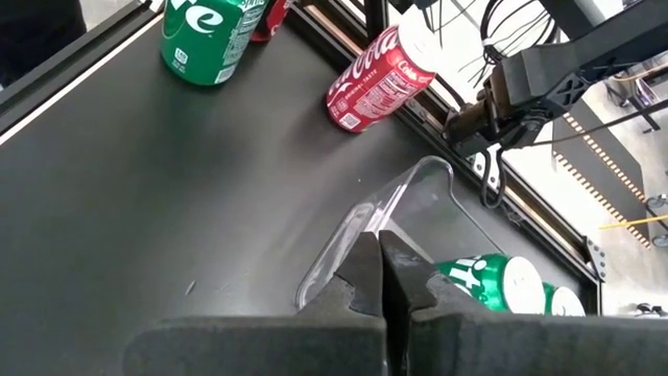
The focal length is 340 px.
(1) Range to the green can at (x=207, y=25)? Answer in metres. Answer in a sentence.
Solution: The camera sees the green can at (x=207, y=25) at a depth of 0.242 m.
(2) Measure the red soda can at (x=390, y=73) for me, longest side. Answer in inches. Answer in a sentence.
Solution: From one end to the other, the red soda can at (x=390, y=73) is roughly 5.1 in.
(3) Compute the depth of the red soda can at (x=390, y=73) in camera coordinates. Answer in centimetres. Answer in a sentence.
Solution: The red soda can at (x=390, y=73) sits 29.9 cm from the camera.
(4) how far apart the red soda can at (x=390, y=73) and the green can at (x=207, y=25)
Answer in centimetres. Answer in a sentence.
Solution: The red soda can at (x=390, y=73) and the green can at (x=207, y=25) are 15.4 cm apart.
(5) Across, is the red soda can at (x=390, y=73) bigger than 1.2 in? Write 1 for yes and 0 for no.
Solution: 1
